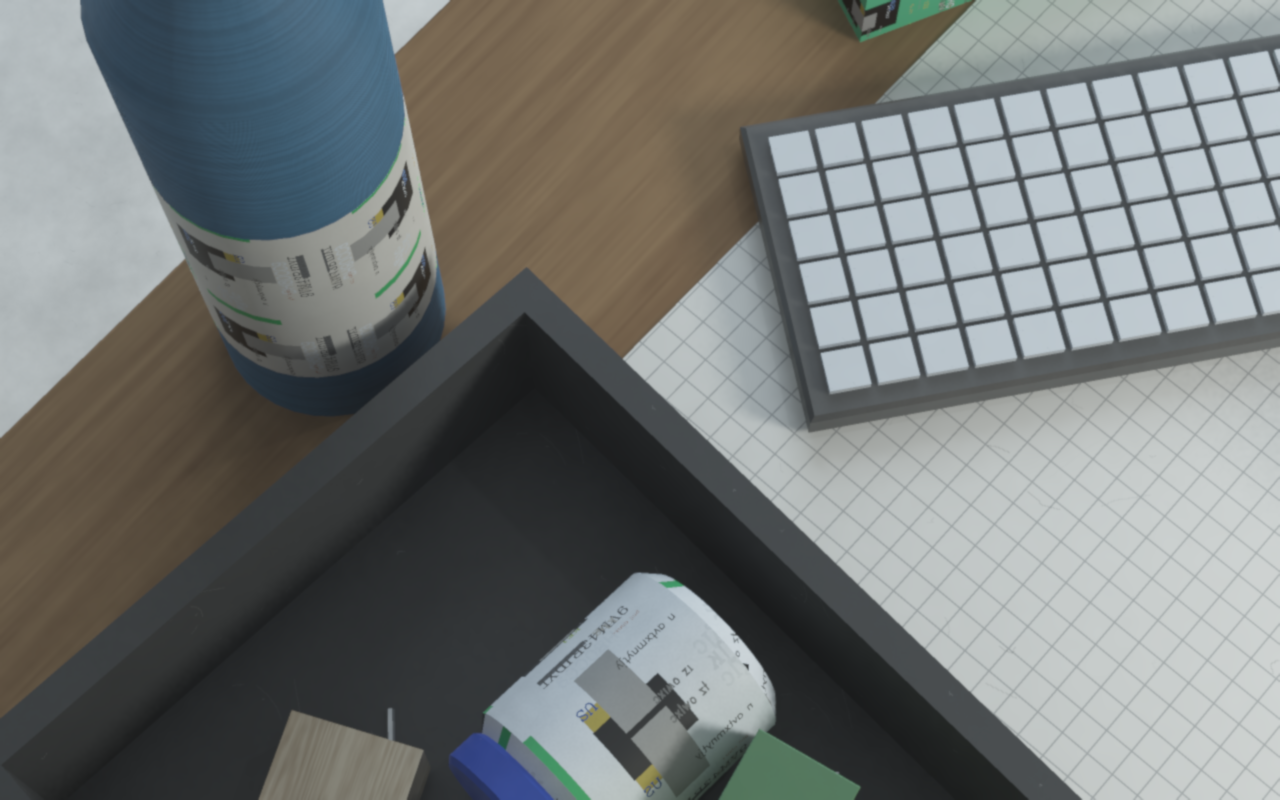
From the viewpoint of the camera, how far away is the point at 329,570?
0.82 meters

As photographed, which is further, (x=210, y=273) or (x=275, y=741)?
(x=275, y=741)

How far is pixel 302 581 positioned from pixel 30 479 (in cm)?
11.8

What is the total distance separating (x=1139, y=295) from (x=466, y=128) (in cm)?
27.7

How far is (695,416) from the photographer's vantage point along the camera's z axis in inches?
33.38

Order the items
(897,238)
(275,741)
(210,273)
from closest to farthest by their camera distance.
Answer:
(210,273) → (275,741) → (897,238)

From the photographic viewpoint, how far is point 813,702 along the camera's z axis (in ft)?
2.63

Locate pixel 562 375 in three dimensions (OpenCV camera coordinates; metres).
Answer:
(-0.028, -0.009, 0.803)

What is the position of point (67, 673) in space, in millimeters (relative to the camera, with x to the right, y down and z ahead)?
(-191, 91, 734)

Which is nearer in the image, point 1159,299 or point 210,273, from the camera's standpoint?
point 210,273

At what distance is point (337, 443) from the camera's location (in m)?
0.76

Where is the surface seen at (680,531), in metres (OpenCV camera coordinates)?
(0.015, 0.050, 0.827)

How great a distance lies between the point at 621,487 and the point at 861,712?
12.4 cm

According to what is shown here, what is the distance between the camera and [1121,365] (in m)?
0.84

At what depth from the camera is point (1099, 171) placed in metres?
0.87

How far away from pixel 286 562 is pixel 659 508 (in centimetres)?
14.2

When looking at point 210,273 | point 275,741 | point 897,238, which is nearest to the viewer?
point 210,273

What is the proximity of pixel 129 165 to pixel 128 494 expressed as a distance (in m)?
1.07

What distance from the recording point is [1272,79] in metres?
0.88

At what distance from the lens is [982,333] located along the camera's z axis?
84.2 cm

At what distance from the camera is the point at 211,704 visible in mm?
804

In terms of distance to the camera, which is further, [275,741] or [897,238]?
[897,238]

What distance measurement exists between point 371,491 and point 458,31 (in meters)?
0.22
